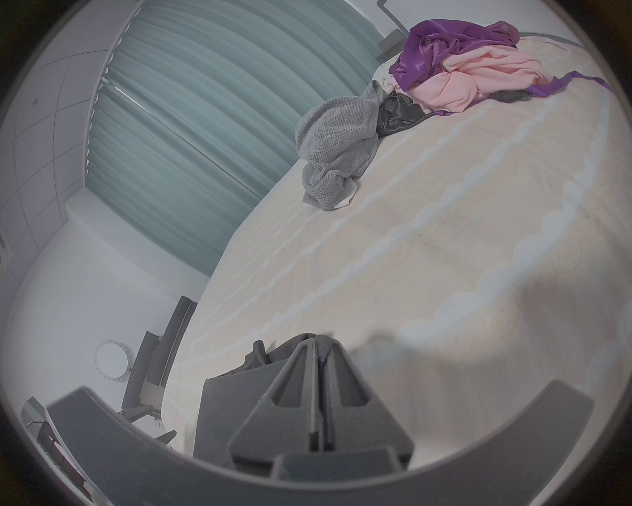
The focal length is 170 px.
(1) Can you tell how far pixel 188,306 is from the camera?
Solution: About 193.3 centimeters.
(2) From the viewpoint of this shot, is pixel 253,275 under 60 centimeters away? Answer yes or no.
Solution: Yes.
(3) I'd like to know the distance between pixel 253,275 and pixel 427,275.
Solution: About 32.9 centimeters.
(4) pixel 425,161 further than 8 centimeters from cam
Answer yes or no.
Solution: Yes.
(5) Tell me: pixel 351,311 or pixel 427,275, which is nearer the camera?
Solution: Pixel 427,275.
(6) Pixel 439,180 closer than 20 centimeters to the lens? Answer yes or no.
Solution: Yes.
(7) How far off is pixel 313,266 from whoever took this picture?
Solution: About 20.5 centimeters.
